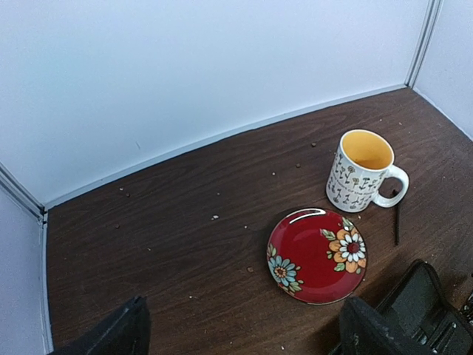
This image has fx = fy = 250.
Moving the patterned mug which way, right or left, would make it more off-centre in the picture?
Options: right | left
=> right
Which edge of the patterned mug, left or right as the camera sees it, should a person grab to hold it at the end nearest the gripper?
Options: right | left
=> left
